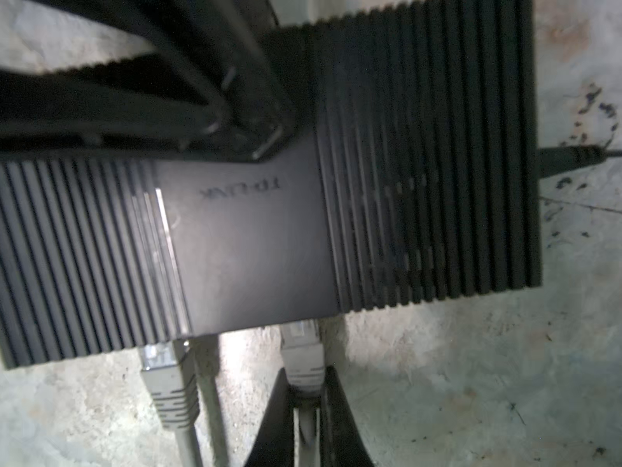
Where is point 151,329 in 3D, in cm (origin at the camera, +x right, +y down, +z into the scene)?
(-4.2, 2.4, 6.9)

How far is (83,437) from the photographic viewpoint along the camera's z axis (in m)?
0.102

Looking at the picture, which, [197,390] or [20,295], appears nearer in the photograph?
[20,295]

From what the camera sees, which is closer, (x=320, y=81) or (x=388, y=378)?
(x=320, y=81)

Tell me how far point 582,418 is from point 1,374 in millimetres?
221

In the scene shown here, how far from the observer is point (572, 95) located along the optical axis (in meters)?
0.085

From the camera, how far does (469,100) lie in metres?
0.062

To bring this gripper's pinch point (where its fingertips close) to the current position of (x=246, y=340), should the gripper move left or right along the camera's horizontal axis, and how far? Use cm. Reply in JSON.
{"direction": "left", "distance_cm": 2.1}

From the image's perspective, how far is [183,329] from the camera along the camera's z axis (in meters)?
0.069

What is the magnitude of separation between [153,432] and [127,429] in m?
0.010

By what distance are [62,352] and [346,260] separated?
3.17 inches

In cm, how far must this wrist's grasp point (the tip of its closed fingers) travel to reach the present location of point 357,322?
2.7

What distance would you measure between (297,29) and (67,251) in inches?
3.02

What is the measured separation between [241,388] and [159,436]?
0.038 metres

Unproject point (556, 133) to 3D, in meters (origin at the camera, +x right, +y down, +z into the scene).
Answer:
(0.080, -0.031, 0.087)

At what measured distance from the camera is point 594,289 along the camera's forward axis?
0.312 ft

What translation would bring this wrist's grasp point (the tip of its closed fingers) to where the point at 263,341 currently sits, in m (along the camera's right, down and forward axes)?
(-0.014, -0.012, 0.001)

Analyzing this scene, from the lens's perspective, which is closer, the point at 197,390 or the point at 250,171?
the point at 250,171

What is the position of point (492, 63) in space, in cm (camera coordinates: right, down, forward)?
(4.2, -3.7, 6.2)

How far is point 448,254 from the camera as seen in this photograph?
2.59 inches

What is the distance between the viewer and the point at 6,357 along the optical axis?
0.070 m

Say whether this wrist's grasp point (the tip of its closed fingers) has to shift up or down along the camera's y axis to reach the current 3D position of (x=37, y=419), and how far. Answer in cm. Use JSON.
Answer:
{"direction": "down", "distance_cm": 1.8}

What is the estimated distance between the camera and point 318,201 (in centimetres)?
6.4

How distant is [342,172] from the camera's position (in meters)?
0.063

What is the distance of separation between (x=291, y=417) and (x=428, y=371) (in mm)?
56
